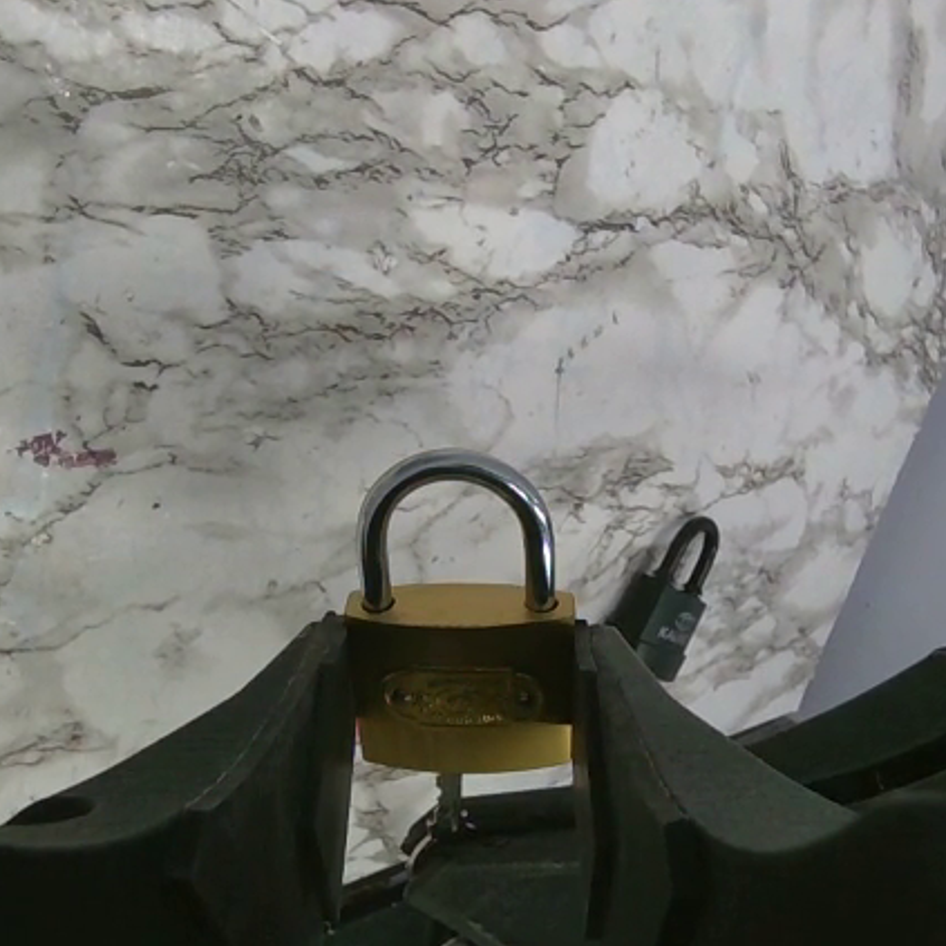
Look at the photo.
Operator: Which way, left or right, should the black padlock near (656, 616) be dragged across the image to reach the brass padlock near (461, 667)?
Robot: left
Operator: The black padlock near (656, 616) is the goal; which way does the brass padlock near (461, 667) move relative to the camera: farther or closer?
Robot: farther
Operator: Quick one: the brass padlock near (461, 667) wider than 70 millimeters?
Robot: No.
